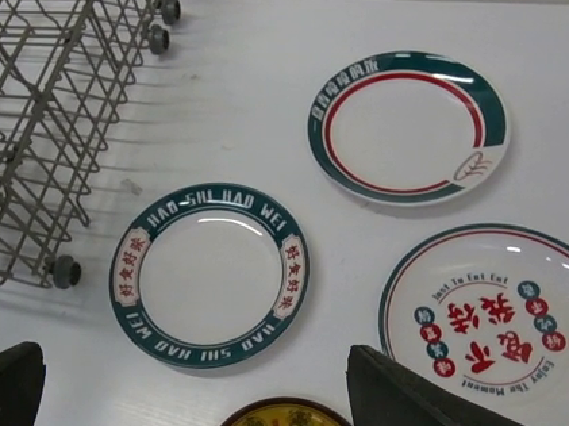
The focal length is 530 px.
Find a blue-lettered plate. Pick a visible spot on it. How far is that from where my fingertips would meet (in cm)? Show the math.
Where the fingertips would meet: at (192, 355), depth ≈ 14.9 cm
Blue-lettered plate: at (211, 264), depth ≈ 53.9 cm
Forward = object depth - fingertip depth = 53.9 - 14.9 = 39.0 cm
Right of the fingertips ≈ 0.4 cm
Down from the fingertips ≈ -4.2 cm
Distance = √(forward² + right² + down²) = √(39.0² + 0.4² + (-4.2)²) = 39.2 cm
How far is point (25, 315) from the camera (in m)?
0.563
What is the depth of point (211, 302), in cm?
52.3
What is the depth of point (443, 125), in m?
0.551
